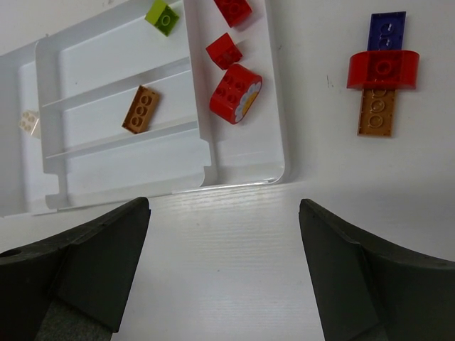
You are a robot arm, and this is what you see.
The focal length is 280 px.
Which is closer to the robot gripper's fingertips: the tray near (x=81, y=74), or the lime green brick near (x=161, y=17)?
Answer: the lime green brick
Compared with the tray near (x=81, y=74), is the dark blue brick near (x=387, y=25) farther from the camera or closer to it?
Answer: closer
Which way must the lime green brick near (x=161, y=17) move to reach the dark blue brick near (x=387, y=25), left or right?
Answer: right
